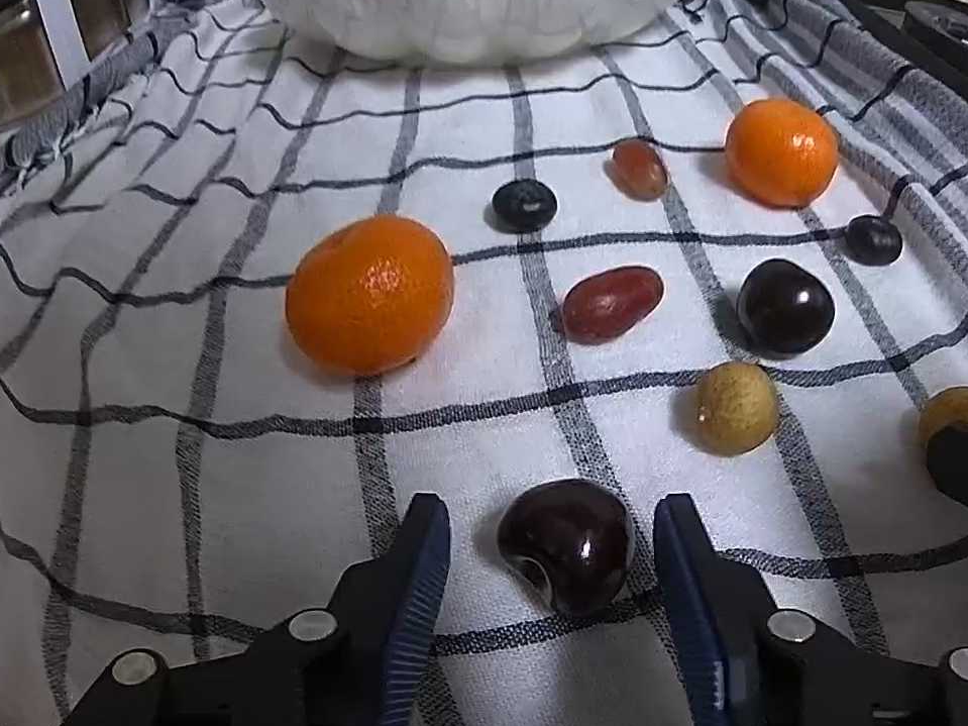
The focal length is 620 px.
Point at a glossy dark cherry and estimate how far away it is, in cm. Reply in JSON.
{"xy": [565, 546], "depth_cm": 11.6}
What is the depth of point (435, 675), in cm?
11.6
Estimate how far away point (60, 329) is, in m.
0.177
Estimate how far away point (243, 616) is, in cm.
11.9
